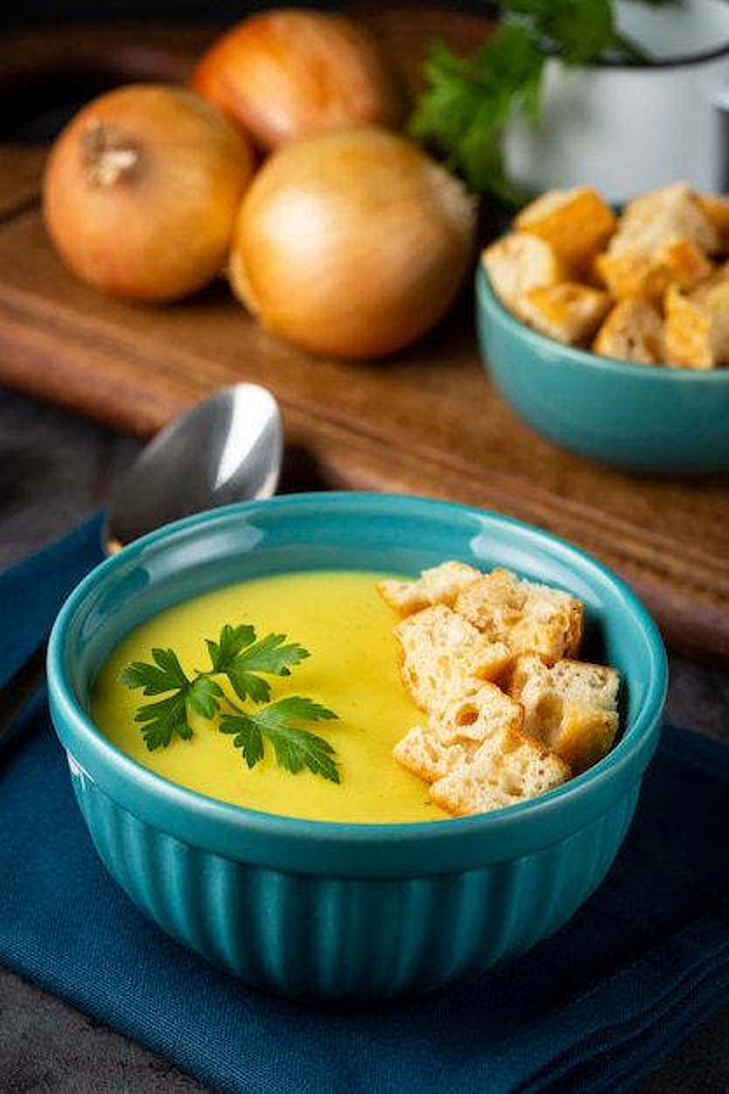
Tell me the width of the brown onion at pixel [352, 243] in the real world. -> roughly 7.4 centimetres
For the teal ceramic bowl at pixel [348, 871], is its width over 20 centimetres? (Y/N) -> N
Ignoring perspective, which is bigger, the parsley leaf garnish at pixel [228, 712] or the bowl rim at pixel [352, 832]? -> the bowl rim
